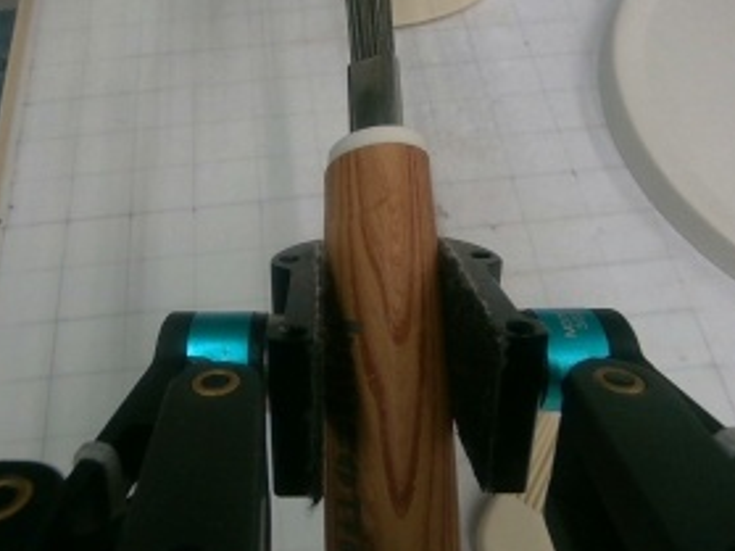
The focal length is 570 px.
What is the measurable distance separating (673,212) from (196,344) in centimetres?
19.1

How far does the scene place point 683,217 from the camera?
0.684 feet

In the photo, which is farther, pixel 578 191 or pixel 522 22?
pixel 522 22

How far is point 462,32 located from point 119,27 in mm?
150

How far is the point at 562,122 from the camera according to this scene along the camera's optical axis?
0.23 m

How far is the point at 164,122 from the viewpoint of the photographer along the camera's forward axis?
22.2 cm

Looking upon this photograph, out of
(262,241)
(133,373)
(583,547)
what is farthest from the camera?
(262,241)

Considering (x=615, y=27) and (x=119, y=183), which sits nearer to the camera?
(x=119, y=183)

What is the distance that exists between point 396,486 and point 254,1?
24.1 cm

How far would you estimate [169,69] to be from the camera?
23.4cm

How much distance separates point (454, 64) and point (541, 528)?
0.581 ft

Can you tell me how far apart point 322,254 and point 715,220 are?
0.17 m

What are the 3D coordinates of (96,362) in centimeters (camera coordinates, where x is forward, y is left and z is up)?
(18.1, 8.9, -2.9)

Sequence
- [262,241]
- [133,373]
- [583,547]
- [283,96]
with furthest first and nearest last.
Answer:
[283,96] → [262,241] → [133,373] → [583,547]

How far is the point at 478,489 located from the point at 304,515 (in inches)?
2.02

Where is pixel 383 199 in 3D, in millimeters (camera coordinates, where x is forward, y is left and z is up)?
(84, -2, 11)

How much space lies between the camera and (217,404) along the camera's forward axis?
0.06 meters

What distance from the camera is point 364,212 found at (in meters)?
0.08

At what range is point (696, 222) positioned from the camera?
205 millimetres

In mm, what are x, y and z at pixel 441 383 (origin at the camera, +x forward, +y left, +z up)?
(80, -10, -15)

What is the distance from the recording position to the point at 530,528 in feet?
0.53

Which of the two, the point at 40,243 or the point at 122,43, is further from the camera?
the point at 122,43

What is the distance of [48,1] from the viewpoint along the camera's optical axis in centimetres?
24.8
